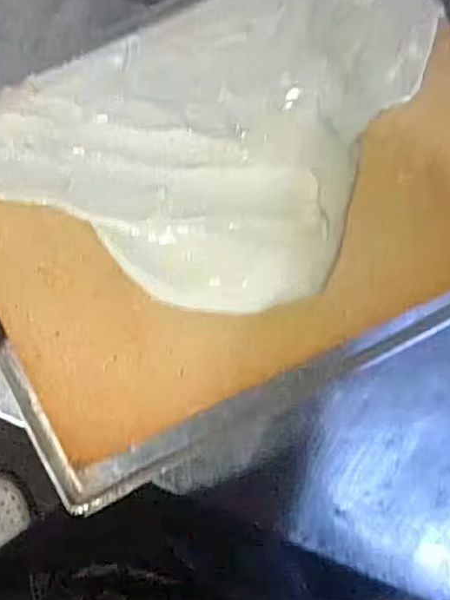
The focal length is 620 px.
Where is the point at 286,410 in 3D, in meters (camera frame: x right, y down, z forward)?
(0.048, 0.089, 0.501)

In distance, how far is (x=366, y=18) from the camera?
0.522m

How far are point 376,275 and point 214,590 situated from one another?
0.273m

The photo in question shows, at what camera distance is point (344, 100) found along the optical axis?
20.12 inches

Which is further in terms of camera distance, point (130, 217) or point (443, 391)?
point (443, 391)

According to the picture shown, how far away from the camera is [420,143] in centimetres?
51.6

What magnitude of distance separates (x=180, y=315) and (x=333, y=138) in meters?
0.173

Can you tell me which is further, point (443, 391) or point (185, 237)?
point (443, 391)

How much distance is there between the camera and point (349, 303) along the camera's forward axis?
49.7 centimetres

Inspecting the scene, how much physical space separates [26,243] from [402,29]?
0.319 m

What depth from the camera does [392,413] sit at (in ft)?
1.732

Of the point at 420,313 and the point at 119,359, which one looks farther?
the point at 420,313

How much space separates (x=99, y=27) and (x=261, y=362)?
0.964 feet

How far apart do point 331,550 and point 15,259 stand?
0.341m

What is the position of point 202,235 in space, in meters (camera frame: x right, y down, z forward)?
(-0.018, -0.045, 0.478)

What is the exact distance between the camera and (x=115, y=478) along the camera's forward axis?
1.527ft

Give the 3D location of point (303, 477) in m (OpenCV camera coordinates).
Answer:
(0.064, 0.145, 0.505)

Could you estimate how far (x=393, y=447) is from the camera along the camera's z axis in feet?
1.733

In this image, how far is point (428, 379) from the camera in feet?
1.759

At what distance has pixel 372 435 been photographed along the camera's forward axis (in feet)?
1.717

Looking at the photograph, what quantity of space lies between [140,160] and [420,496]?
35.4 centimetres
